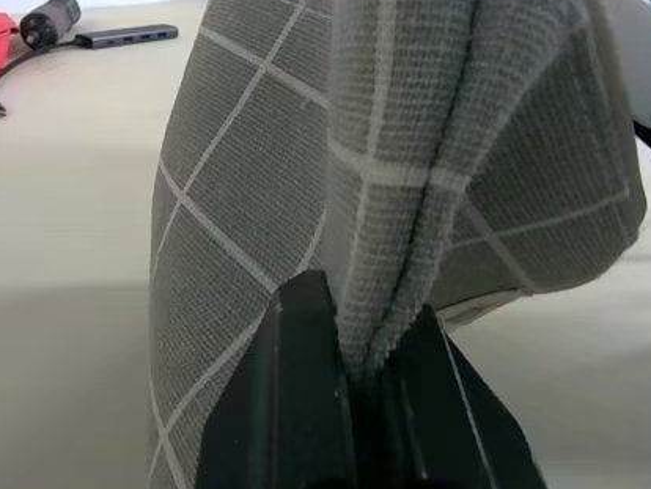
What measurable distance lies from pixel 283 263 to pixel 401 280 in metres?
0.046

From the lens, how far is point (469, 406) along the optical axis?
0.062 metres

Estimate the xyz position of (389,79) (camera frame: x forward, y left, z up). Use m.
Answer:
(0.065, -0.007, 0.017)

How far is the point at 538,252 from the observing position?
110mm

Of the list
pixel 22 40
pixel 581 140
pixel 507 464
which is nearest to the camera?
pixel 507 464

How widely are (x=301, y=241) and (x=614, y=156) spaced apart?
0.168ft

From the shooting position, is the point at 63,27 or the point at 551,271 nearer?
the point at 551,271

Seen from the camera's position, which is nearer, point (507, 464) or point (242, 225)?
point (507, 464)

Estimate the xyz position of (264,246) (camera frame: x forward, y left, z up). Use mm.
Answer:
(116, 11, 0)

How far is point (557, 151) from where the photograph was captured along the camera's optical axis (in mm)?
91

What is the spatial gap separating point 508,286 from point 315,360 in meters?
0.062

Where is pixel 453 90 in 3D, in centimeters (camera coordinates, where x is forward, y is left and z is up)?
(6.5, -1.3, 1.6)

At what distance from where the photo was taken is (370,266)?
0.066 m

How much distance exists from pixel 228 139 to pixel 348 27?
73 mm

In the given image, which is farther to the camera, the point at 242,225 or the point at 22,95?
the point at 22,95

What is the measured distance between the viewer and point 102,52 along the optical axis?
21.34 inches

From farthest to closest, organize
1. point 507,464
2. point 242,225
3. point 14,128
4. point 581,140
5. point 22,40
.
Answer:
point 22,40, point 14,128, point 242,225, point 581,140, point 507,464

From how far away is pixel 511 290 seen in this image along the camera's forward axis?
0.117 metres

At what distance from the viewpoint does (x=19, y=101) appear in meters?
0.408

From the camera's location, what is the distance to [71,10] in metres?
0.546

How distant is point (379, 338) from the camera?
0.067 meters

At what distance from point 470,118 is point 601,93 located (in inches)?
1.15
